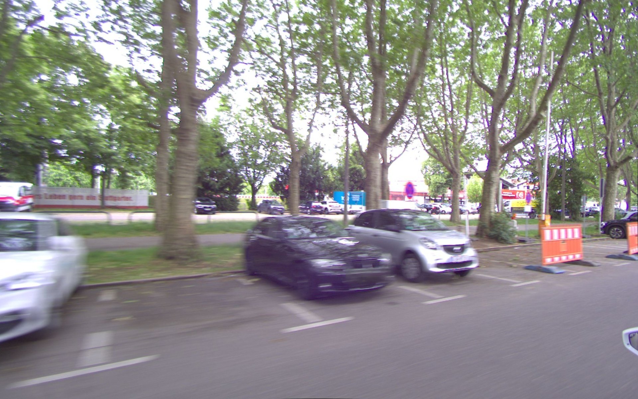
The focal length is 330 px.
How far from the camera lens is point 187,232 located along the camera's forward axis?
902cm

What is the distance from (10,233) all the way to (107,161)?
27.8 m

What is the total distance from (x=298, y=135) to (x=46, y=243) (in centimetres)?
3374

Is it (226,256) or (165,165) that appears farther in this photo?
(165,165)

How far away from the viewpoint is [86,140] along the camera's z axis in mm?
29117

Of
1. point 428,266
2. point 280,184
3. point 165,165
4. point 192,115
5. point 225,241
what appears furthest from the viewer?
point 280,184

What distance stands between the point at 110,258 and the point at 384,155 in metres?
17.6

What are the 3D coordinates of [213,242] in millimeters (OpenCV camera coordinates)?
(-3708, 1350, 11271)

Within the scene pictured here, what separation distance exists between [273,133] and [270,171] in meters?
5.81

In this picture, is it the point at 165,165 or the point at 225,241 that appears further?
the point at 165,165

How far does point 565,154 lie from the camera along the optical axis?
3952cm

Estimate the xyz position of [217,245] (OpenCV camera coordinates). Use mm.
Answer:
(-3513, 1436, 11096)

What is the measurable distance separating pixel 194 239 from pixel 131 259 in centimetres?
160

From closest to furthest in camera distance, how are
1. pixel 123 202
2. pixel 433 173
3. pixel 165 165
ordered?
pixel 165 165
pixel 123 202
pixel 433 173

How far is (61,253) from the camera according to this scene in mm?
5006

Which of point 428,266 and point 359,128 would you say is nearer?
point 428,266

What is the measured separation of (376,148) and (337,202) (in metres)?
25.5

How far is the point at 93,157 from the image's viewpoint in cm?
3010

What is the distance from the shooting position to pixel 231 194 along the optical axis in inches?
1444

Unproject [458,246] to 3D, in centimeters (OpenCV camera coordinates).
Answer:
(293, 91, 698)

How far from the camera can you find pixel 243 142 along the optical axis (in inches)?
1478

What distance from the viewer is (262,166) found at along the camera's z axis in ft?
123

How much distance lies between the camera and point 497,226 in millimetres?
15095
